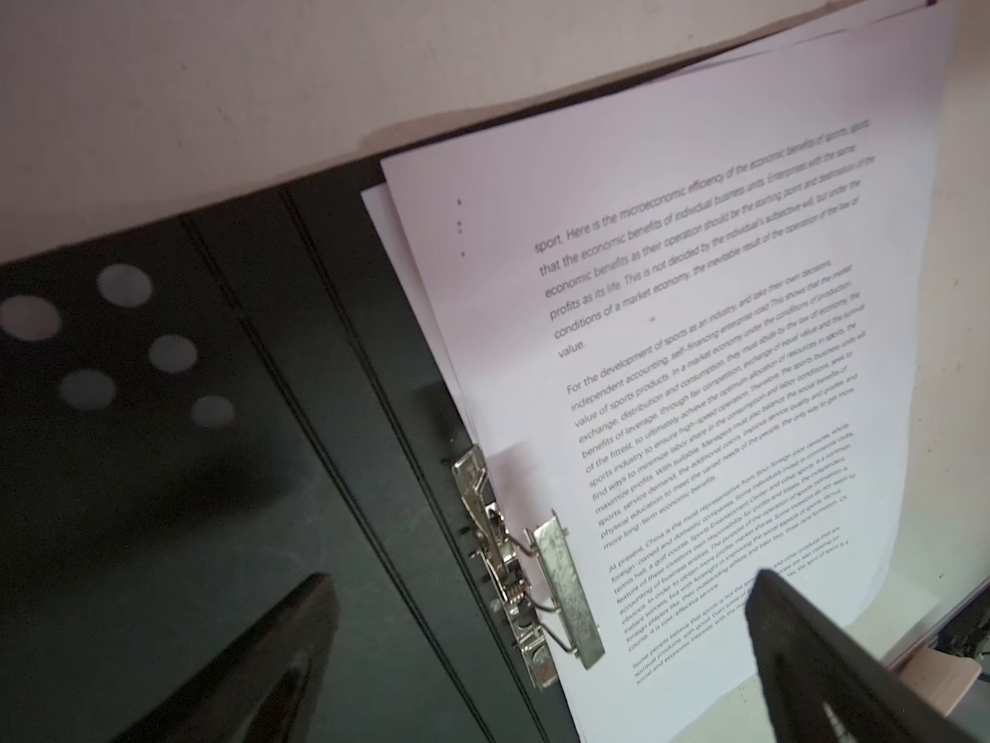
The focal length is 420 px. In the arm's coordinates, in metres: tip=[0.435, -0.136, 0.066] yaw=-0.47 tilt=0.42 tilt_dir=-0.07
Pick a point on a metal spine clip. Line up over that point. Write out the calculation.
Metal spine clip: pixel (500, 548)
Spot straight below the gripper: (473, 488)
Offset right in the image: about 0.010 m
Offset up in the image: about -0.025 m
Image right, in the arm's axes = (cos(yaw), sin(yaw)) = (cos(-0.47), sin(-0.47)) = (0.892, -0.453)
Image up, in the arm's axes = (-sin(yaw), cos(yaw)) = (0.453, 0.892)
Move = offset right * image right + offset up * image up = 0.010 * (0.892, -0.453) + (-0.025) * (0.453, 0.892) = (-0.002, -0.027) m
Target = tip + move = (0.435, -0.136) + (-0.002, -0.027) = (0.433, -0.163) m
Length of the move = sqrt((-0.002)^2 + (-0.027)^2) = 0.027 m
Lined up already (within 0.02 m)? 0.027 >= 0.02, so no
